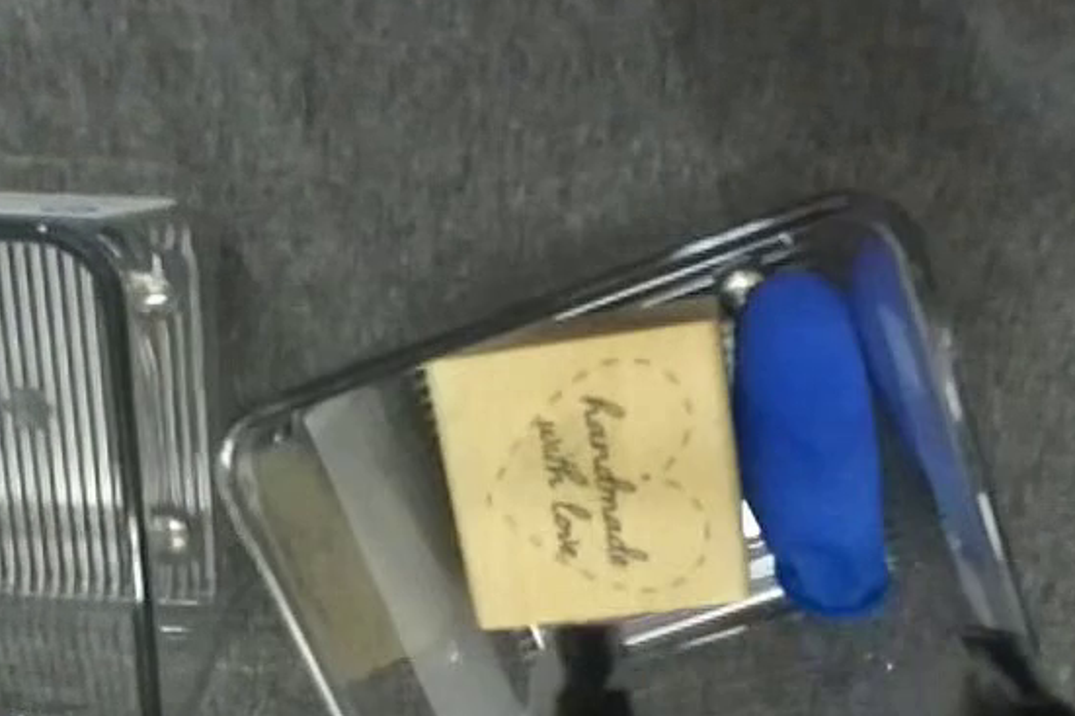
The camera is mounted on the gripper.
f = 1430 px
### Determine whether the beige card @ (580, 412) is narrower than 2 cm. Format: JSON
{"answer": false}

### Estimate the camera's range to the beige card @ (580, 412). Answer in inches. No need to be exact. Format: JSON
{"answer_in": 10}

